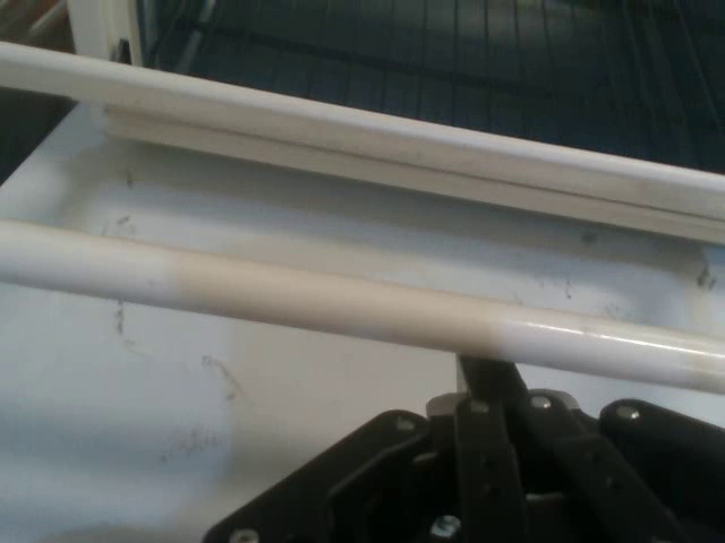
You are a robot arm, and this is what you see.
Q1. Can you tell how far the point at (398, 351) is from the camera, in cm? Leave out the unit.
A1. 38.8

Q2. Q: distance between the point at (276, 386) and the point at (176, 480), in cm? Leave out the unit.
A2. 6.8

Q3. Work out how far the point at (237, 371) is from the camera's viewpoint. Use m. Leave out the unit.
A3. 0.363

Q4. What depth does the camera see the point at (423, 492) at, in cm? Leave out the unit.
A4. 13.1

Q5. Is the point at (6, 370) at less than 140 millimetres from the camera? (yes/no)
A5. no

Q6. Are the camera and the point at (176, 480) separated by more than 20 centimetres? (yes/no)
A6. yes

